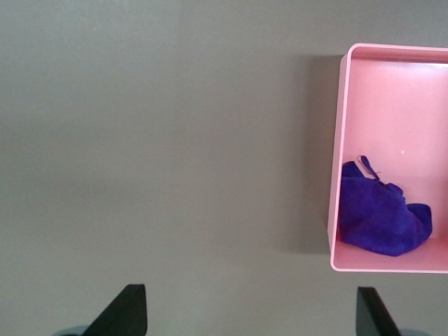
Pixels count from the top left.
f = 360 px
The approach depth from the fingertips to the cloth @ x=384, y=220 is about 39.1 cm.
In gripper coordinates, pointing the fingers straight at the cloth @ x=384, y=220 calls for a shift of 18.0 cm right and 7.5 cm down.
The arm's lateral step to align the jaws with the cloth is 18.0 cm right.
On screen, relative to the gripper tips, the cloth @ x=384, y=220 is higher.
